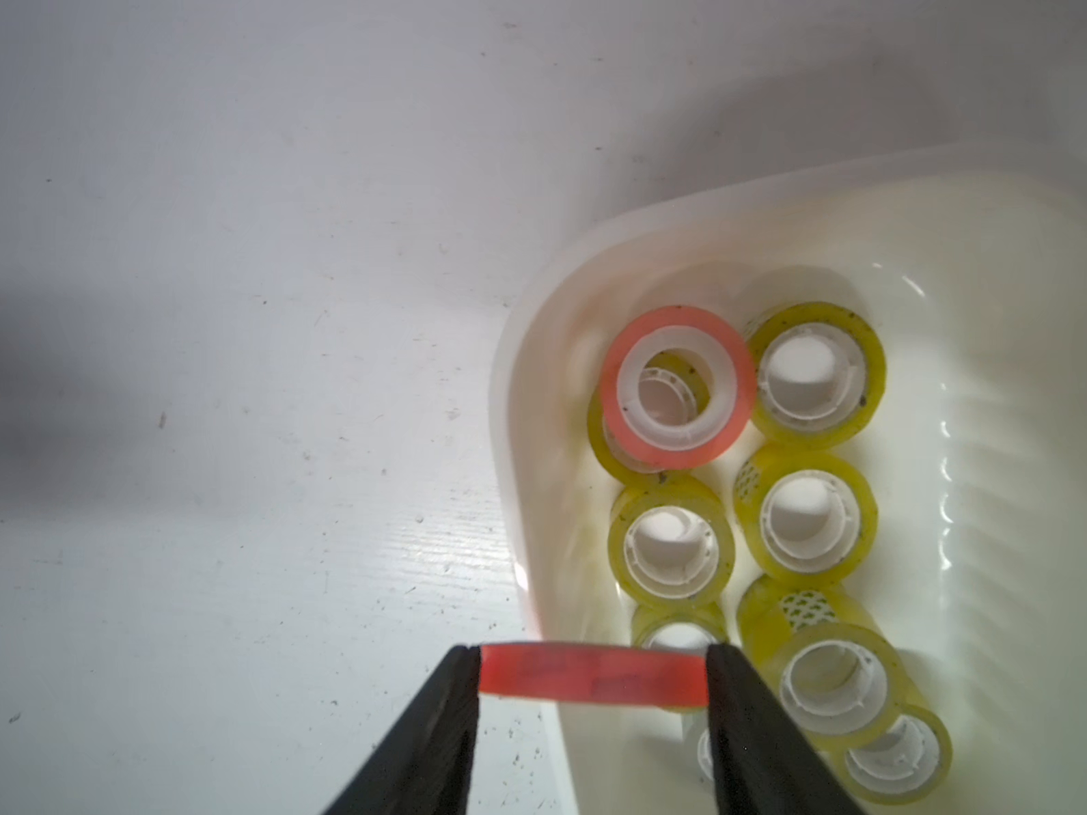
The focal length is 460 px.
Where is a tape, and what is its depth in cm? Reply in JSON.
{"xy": [671, 536], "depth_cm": 18.8}
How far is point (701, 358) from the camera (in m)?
0.17
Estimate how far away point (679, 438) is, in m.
0.17
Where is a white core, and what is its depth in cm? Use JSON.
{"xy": [808, 507], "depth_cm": 17.7}
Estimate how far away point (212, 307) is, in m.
0.20
